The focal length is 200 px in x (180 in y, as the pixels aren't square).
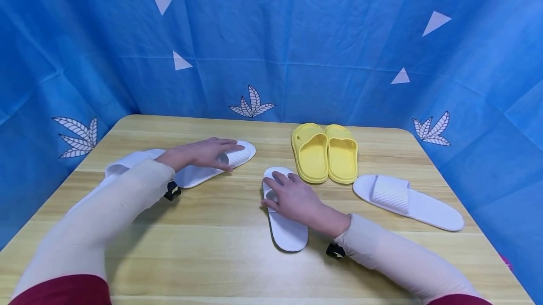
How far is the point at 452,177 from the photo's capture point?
568 mm

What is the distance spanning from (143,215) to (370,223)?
1.555 ft

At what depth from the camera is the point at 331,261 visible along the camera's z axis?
400mm

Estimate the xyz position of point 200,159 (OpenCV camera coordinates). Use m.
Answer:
(-0.167, 0.017, 0.448)

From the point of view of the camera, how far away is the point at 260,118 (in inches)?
27.44

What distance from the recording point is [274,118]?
0.69m

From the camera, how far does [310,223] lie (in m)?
0.36

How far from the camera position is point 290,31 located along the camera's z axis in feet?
1.62

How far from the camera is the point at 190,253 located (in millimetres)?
387

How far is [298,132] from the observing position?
2.105 ft

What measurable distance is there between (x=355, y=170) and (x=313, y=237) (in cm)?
23.8

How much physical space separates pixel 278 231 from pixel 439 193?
446mm

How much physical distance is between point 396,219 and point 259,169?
36.5cm

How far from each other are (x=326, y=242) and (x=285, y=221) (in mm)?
97

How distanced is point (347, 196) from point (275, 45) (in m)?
0.47

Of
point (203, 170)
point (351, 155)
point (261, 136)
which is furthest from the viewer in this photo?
point (261, 136)

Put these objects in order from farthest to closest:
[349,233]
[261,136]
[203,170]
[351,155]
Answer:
[261,136] → [351,155] → [203,170] → [349,233]

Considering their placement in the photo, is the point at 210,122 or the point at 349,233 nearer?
the point at 349,233

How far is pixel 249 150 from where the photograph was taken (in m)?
0.57

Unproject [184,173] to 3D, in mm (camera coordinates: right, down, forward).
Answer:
(-232, 61, 513)

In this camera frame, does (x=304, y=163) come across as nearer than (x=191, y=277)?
No

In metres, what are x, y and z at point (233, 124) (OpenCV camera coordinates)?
(-0.142, -0.109, 0.687)

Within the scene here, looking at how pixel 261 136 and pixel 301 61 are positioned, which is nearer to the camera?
pixel 301 61
